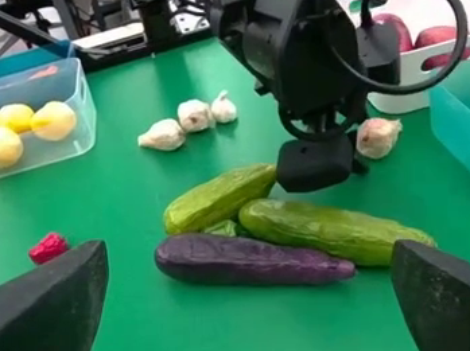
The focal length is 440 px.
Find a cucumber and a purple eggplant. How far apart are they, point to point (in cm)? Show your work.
Cucumber: pixel (354, 236), depth ≈ 36.8 cm
Purple eggplant: pixel (208, 258), depth ≈ 37.4 cm
Gap across the image ≈ 12.5 cm
Depth gap = 37.4 − 36.8 = 0.6 cm
Total distance = √(gap across the image² + depth gap²) = √(12.5² + 0.6²) = 12.5 cm
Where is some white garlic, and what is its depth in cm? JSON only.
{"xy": [163, 137], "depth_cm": 56.5}
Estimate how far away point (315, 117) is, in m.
0.373
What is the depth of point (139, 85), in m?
0.742
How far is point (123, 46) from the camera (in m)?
0.846
